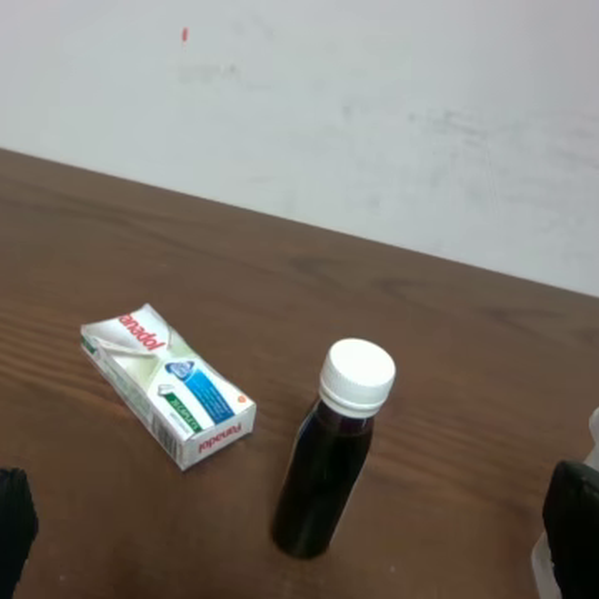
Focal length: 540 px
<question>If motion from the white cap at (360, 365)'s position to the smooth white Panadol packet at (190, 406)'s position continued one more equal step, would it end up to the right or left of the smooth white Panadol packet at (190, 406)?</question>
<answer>left</answer>
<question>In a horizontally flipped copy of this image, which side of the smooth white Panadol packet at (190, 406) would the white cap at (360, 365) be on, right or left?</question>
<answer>left</answer>
